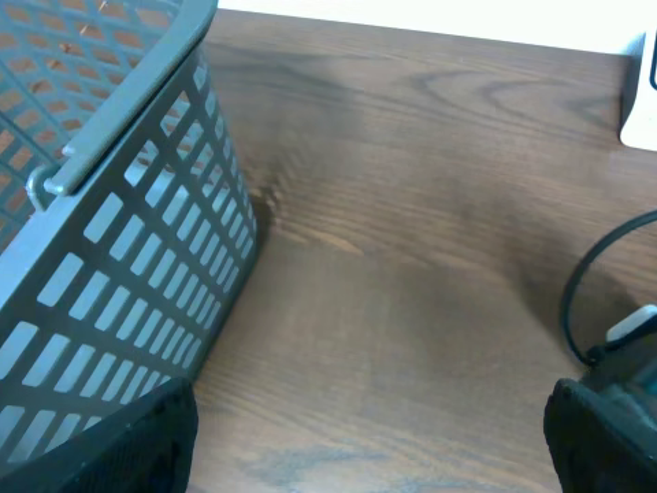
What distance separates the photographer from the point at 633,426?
0.07 m

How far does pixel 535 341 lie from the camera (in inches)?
15.81

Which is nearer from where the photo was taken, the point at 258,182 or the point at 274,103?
the point at 258,182

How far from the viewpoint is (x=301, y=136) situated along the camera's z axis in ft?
1.82

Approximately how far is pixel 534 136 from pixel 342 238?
0.26 metres

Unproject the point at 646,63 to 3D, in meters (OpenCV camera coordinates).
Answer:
(0.337, -0.194, 0.439)

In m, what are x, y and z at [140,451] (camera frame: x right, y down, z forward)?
(-0.033, 0.036, 0.080)

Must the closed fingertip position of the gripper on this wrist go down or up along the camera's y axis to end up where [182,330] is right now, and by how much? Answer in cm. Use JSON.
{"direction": "down", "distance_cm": 3.2}

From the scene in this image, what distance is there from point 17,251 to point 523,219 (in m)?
0.43

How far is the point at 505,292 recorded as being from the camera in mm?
427

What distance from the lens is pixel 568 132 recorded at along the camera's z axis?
501 mm

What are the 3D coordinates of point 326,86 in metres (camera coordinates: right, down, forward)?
(-0.002, -0.211, 0.590)

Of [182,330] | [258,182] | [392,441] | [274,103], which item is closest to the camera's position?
[182,330]

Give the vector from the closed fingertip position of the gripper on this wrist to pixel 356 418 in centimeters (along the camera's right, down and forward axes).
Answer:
(1.8, 12.0, 30.2)

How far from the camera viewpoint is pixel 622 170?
0.47 m

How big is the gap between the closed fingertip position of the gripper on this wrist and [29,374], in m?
0.20

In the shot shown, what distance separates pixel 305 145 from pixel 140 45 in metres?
0.23

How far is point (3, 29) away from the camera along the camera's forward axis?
0.38 m

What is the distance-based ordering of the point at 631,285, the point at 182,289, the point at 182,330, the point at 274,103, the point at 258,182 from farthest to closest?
the point at 274,103, the point at 258,182, the point at 631,285, the point at 182,330, the point at 182,289

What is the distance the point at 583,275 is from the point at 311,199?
0.30m

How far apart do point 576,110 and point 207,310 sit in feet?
1.56

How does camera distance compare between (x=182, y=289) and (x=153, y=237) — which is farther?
(x=182, y=289)

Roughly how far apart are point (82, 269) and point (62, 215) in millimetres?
47

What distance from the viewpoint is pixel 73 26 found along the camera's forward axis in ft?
1.14

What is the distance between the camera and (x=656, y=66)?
1.429ft

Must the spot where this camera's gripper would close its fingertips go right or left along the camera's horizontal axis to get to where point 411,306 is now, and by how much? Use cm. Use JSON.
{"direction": "right", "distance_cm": 7.5}
